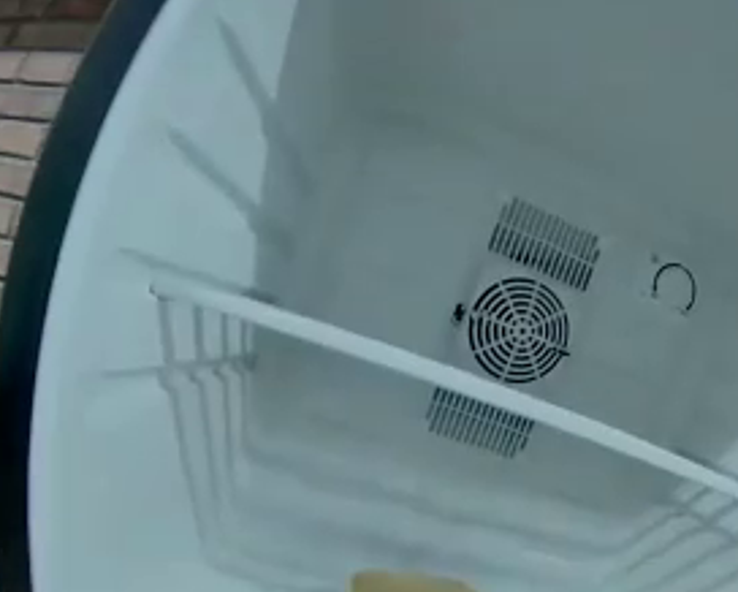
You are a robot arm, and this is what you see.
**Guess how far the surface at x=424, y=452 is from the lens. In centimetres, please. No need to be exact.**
32 cm from the camera.

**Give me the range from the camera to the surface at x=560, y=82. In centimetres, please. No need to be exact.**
It's roughly 24 cm from the lens.

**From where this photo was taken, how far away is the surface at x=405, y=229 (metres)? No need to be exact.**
Estimated at 0.33 m.

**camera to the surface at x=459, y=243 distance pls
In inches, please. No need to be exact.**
About 13 in.

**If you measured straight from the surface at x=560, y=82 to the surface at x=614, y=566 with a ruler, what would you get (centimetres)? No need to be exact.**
About 40 cm apart.

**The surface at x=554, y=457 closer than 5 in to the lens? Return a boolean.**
false

